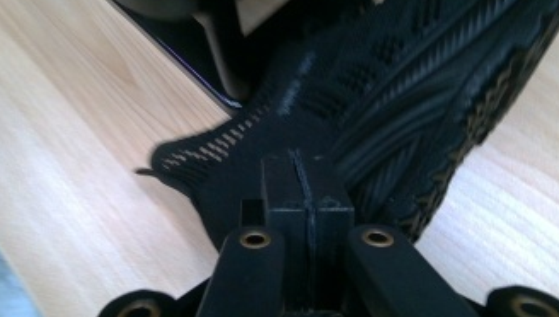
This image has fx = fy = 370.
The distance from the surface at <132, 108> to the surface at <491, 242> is 219 millimetres.
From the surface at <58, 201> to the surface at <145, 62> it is 102 millimetres.
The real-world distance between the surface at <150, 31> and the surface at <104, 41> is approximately 38 millimetres.
